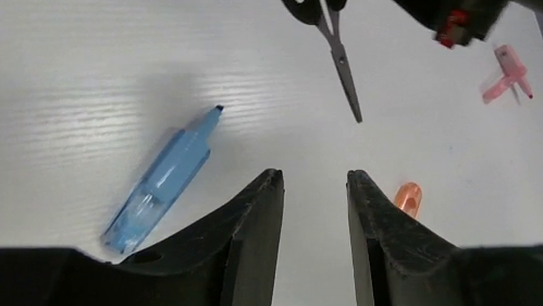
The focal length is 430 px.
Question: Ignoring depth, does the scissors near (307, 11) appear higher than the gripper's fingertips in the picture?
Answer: yes

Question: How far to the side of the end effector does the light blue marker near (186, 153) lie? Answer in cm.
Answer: 8.7 cm left

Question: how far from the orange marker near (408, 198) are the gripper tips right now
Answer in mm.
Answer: 255 mm

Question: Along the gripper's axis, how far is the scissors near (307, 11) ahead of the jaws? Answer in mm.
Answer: 110 mm

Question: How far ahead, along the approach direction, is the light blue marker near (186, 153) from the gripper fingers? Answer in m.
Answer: 0.080 m

